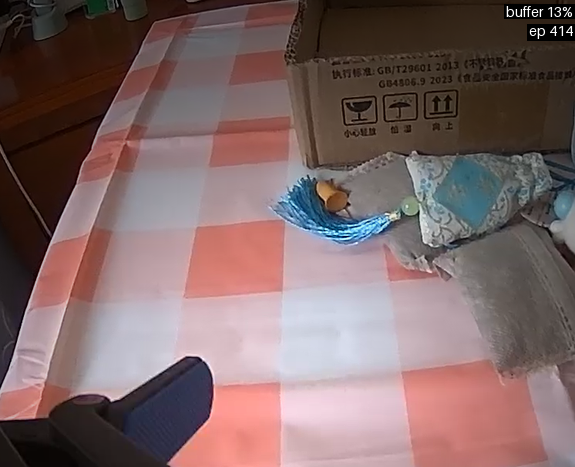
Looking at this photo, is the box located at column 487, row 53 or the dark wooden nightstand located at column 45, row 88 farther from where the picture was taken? dark wooden nightstand
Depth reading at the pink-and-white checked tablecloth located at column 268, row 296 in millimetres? 300
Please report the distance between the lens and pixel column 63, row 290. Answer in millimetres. 320
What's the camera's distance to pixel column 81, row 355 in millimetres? 288
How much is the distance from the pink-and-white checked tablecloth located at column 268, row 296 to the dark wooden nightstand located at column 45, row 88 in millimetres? 505
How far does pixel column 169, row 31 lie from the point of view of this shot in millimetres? 571
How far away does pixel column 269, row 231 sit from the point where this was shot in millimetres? 335
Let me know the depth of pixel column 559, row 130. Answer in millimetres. 329
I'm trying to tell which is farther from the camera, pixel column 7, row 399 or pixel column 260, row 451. pixel column 7, row 399
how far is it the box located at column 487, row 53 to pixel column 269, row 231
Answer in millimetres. 162
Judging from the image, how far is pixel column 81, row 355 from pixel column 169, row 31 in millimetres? 393
